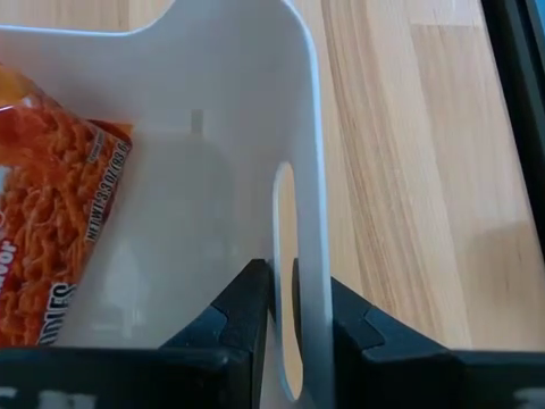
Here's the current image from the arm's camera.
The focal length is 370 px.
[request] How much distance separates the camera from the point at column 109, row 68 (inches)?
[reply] 5.4 inches
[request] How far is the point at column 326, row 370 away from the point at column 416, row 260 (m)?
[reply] 0.114 metres
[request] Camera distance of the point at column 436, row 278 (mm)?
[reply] 172 millimetres
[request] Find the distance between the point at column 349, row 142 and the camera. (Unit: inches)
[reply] 7.0 inches
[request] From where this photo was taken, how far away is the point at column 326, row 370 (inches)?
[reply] 2.8 inches
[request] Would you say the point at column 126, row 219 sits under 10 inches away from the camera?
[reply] Yes
